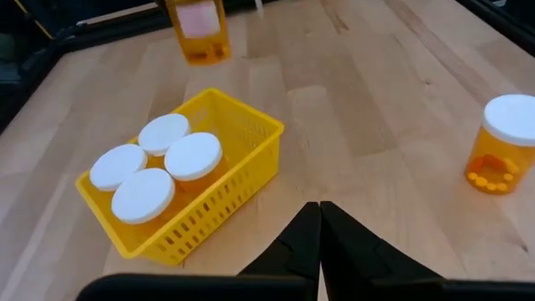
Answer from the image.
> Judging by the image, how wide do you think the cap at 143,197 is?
Around 4.2 cm.
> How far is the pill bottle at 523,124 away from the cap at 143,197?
Around 25.4 cm.
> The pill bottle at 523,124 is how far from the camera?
Around 18.9 cm.
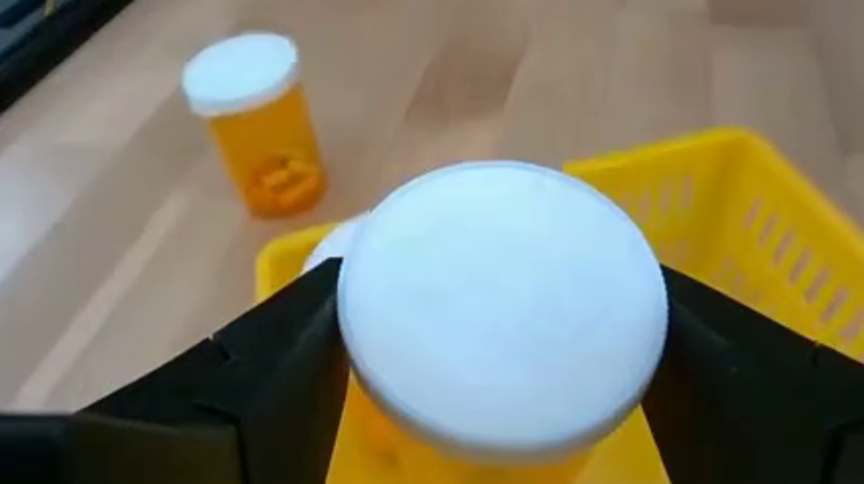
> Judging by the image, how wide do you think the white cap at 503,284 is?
Around 4.0 cm.
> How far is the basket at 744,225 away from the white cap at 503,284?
Around 14.6 cm.
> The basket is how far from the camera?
Around 19.5 cm.
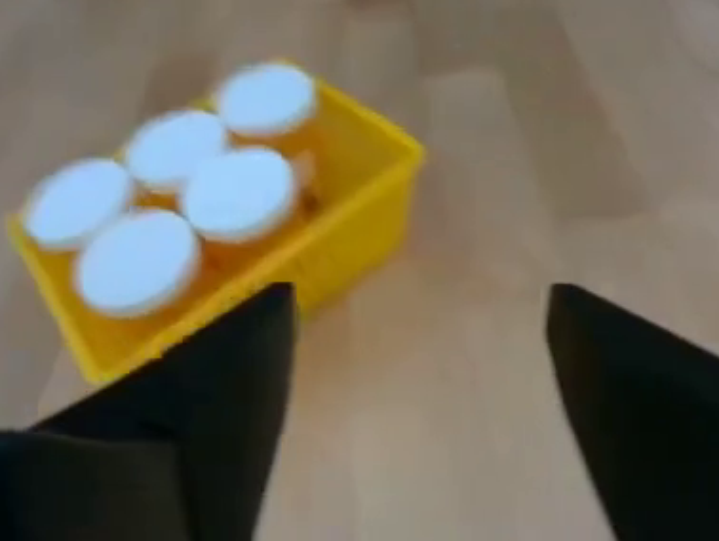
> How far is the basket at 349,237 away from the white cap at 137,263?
Around 8.1 cm.
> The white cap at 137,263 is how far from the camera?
Around 21.4 cm.
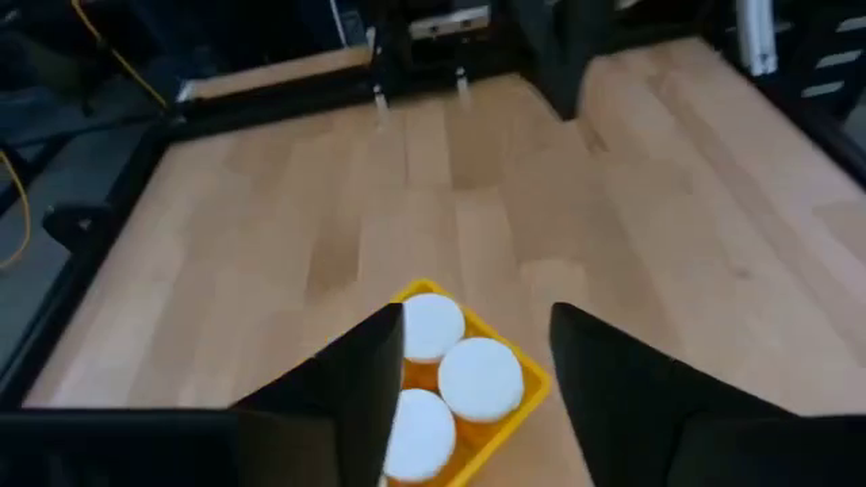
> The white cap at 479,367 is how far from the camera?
Around 22.9 cm.
